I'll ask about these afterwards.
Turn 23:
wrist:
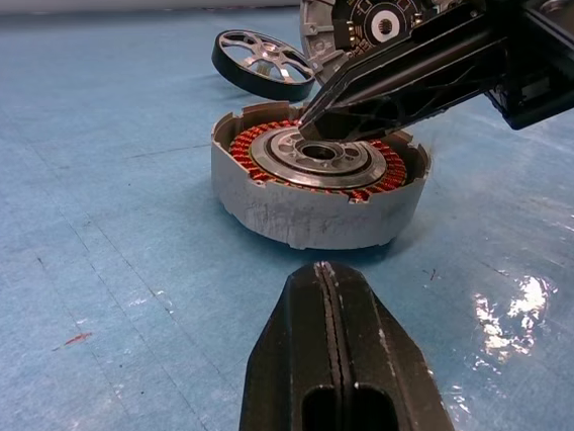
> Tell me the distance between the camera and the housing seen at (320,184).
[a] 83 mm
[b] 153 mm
b
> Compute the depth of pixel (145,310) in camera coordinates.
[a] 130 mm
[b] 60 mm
a
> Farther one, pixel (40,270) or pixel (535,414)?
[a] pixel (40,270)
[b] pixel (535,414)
a
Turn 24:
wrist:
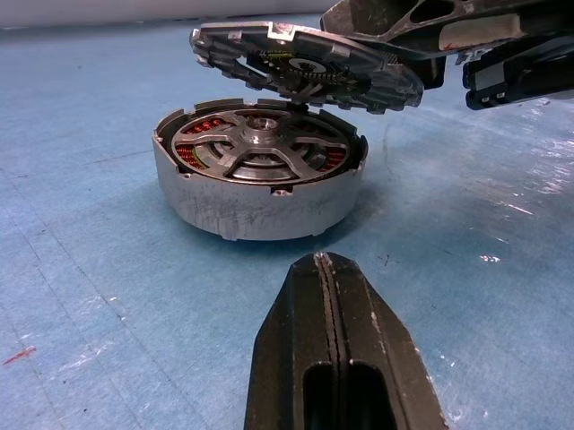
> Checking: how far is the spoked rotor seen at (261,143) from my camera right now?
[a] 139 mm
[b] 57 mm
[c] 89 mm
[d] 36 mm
a
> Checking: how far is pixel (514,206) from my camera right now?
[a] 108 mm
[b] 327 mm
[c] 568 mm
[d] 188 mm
d
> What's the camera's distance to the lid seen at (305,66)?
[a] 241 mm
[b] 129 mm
b
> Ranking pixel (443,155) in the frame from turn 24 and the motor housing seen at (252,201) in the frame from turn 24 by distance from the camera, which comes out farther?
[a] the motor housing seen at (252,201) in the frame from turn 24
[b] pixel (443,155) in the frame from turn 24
b
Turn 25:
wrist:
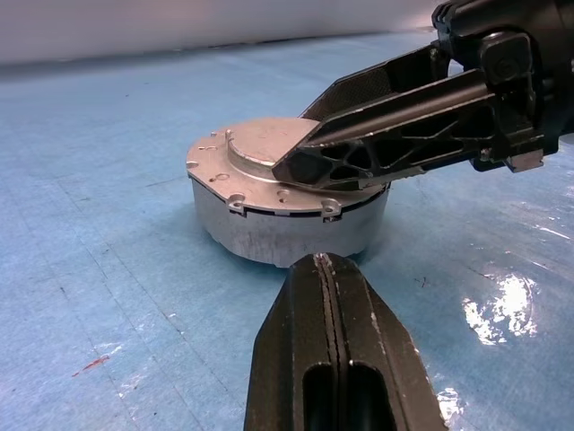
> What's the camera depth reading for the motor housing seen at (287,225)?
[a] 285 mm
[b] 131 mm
b
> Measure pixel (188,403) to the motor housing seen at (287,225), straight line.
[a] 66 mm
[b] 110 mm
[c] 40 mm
a
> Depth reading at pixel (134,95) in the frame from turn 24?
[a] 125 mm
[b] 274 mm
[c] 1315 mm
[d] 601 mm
b
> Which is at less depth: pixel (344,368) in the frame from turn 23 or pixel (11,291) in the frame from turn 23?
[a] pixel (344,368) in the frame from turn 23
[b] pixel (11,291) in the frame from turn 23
a
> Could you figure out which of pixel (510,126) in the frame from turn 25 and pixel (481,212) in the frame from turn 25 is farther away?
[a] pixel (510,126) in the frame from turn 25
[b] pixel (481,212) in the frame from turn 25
b
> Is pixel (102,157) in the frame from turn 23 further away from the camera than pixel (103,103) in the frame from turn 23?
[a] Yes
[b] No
b
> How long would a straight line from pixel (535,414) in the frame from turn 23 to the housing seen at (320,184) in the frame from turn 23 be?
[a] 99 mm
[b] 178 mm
a
